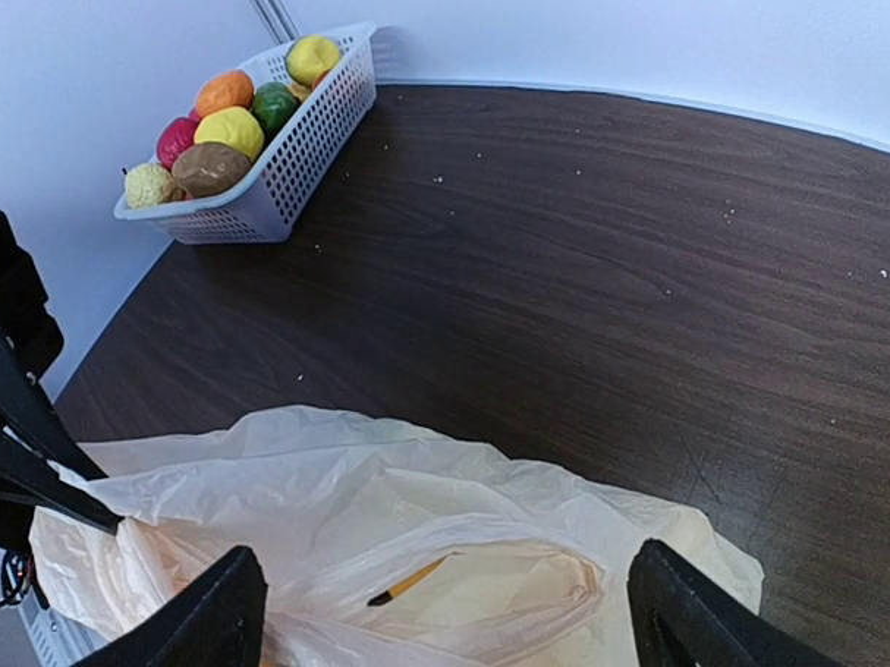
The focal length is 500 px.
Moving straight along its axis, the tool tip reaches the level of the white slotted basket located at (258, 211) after 0.40 m.
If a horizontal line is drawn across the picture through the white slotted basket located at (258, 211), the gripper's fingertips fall below it.
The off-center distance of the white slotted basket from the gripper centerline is 0.18 m left.
